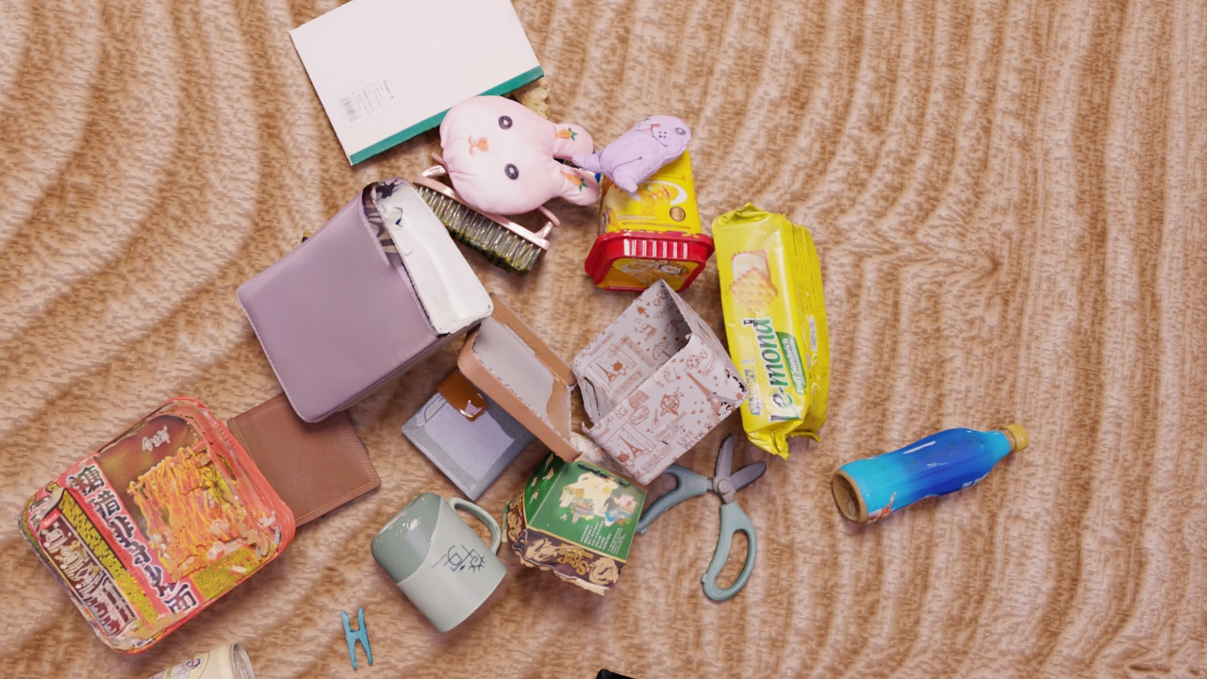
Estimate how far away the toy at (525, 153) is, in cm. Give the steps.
Edge pixels: (442, 149), (594, 149)
Actual span ~ 14.5 cm
Span in the image = 594 - 442 = 152 px
Focal length ~ 870 px
Distance = focal length * actual span / span in the image = 870 * 14.5 / 152 = 83.0 cm
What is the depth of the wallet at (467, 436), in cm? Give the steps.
Edge pixels: (426, 401), (503, 471)
Actual span ~ 10.2 cm
Span in the image = sqrt((503 - 426)**2 + (471 - 401)**2) = 104 px
Distance = focal length * actual span / span in the image = 870 * 10.2 / 104 = 85.3 cm
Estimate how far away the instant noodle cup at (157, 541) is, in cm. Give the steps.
Edge pixels: (66, 592), (251, 457)
Actual span ~ 20.0 cm
Span in the image = sqrt((251 - 66)**2 + (592 - 457)**2) = 229 px
Distance = focal length * actual span / span in the image = 870 * 20.0 / 229 = 76.0 cm
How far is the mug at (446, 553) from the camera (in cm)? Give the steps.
Edge pixels: (403, 507), (487, 599)
Actual span ~ 11.6 cm
Span in the image = sqrt((487 - 403)**2 + (599 - 507)**2) = 125 px
Distance = focal length * actual span / span in the image = 870 * 11.6 / 125 = 80.7 cm
